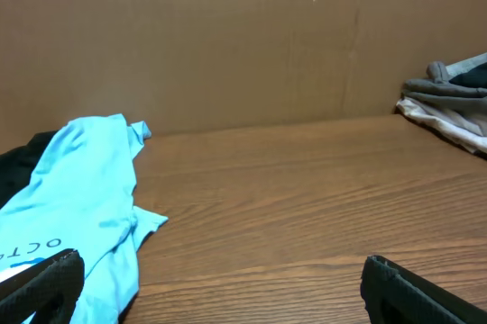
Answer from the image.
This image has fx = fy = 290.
Q1. The blue shirt at (79, 207) left of the gripper? Reply YES or NO.
A1. YES.

Q2. Suppose you drive the end effector forward by 7 inches. Would you still come up short of the blue shirt at (79, 207)? Reply YES or NO.
A2. YES.

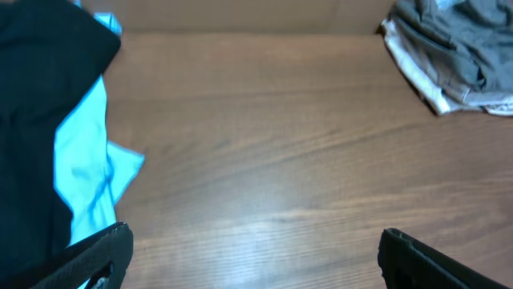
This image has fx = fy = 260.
Q3. The blue tee at (84, 168) left of the gripper? Reply YES or NO.
A3. YES.

Q4. Suppose you drive the end effector forward by 20 inches. Would you still come up short of the blue tee at (84, 168)? Reply YES or NO.
A4. NO.

